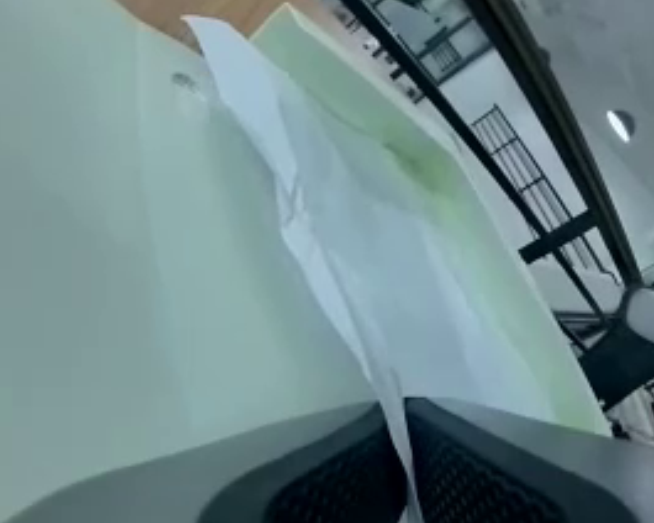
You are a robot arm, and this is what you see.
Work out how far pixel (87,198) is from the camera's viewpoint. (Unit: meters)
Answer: 0.105 meters
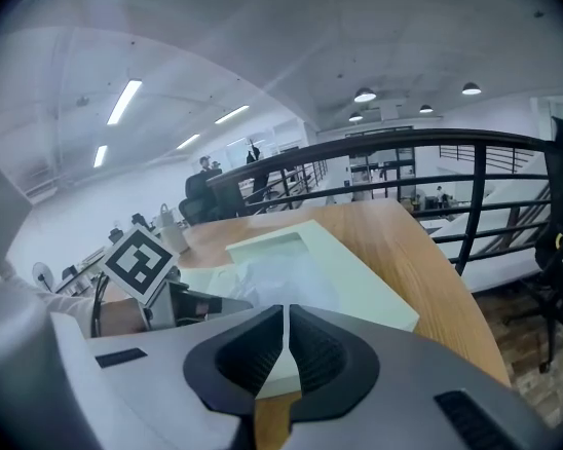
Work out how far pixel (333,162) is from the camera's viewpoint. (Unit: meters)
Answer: 5.731 meters
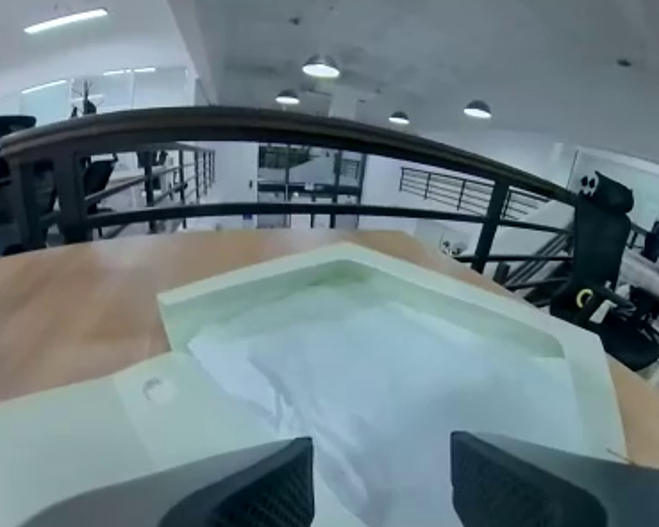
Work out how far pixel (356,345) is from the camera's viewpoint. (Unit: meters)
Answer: 0.228 meters
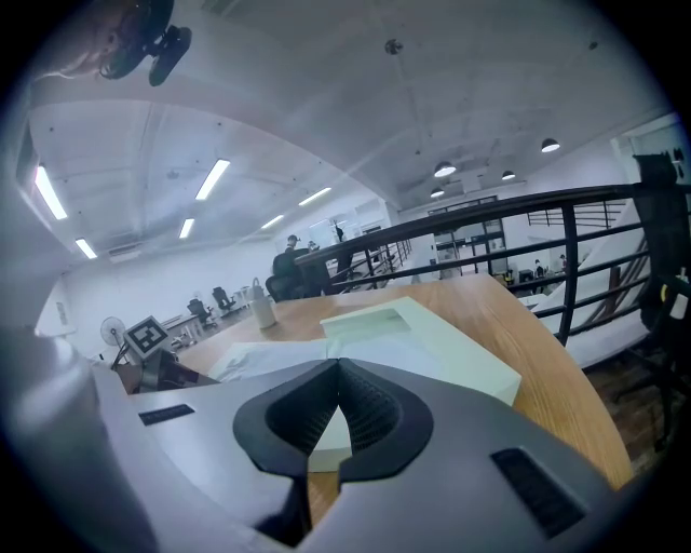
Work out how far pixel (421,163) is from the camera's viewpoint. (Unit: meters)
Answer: 3.771 meters
